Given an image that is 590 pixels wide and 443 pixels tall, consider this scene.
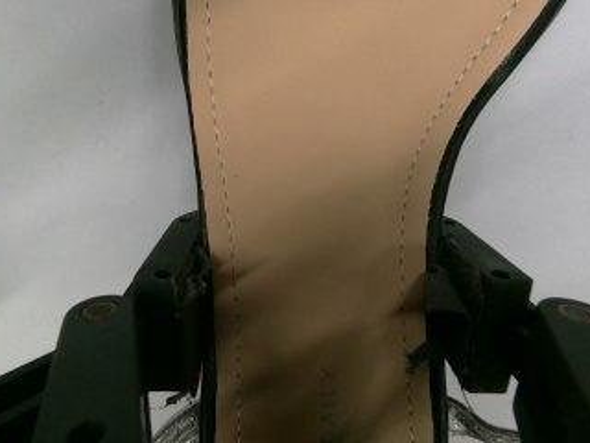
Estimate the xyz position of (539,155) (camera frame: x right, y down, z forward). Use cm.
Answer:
(6.4, -1.7, 10.7)

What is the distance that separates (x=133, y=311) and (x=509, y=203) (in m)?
0.099

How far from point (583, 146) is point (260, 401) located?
10.3 centimetres

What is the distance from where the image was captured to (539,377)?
67mm

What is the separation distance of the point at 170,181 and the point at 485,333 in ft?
0.268

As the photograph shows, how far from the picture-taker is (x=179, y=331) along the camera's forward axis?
7.0 centimetres

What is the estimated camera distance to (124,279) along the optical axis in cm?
11.5

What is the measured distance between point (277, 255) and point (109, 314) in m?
0.031

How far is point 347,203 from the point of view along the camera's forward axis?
0.075 m

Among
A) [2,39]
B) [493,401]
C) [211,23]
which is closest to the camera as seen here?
[211,23]

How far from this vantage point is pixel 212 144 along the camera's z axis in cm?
7.4

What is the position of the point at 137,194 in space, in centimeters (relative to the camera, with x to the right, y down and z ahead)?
(-4.3, -0.7, 10.7)

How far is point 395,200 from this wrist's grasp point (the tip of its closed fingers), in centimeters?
4.1

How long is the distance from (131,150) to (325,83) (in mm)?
58

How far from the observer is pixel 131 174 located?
0.105m

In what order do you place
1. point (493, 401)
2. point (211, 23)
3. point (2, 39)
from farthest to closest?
point (493, 401) > point (2, 39) > point (211, 23)

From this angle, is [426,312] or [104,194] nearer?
[426,312]

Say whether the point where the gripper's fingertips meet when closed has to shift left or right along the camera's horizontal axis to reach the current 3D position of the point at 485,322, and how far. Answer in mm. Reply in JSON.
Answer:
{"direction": "right", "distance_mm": 28}

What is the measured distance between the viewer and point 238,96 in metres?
0.073

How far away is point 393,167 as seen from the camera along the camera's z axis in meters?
0.074

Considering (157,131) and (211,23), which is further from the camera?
(157,131)

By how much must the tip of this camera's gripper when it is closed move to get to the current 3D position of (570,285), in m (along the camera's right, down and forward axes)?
(0.075, 0.012, 0.008)

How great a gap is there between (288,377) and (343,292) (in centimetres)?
2.0

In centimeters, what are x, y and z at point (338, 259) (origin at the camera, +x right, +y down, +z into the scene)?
(0.8, 0.7, 7.7)

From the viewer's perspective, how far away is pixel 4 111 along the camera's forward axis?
0.325ft

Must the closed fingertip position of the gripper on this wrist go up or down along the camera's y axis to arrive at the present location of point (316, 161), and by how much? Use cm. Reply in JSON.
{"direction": "up", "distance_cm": 1.8}

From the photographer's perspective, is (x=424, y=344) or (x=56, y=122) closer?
(x=424, y=344)
